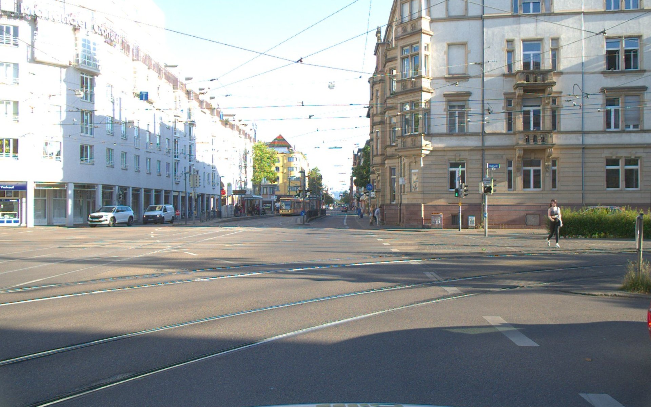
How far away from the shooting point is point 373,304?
848cm

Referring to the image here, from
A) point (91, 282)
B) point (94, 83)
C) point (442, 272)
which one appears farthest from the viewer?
point (94, 83)

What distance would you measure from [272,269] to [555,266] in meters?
7.10

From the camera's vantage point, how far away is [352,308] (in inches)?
321

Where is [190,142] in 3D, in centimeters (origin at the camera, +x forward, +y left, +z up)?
(7499, 1929, 757)

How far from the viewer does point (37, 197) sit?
4613 cm

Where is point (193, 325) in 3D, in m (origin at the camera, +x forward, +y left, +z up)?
(7.04, 1.77, -1.54)

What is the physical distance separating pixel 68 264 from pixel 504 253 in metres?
12.8

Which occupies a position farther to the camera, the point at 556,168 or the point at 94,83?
the point at 94,83

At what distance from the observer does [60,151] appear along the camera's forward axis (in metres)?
44.5

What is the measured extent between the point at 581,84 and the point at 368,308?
34902 millimetres

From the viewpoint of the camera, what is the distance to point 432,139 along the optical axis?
3908 cm

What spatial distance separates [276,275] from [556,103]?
31.9 m

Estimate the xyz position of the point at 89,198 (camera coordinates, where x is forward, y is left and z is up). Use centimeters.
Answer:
(5239, 2306, 16)

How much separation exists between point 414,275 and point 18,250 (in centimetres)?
1481

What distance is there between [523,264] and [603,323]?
6739 mm

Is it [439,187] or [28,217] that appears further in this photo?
[28,217]

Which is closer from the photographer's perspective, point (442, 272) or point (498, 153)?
point (442, 272)

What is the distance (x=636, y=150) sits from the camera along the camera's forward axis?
37045mm

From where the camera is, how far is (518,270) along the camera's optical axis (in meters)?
12.9

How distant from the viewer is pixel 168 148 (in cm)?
6519

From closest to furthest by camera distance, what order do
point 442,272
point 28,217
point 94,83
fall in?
point 442,272, point 28,217, point 94,83

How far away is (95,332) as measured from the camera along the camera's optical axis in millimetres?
6639
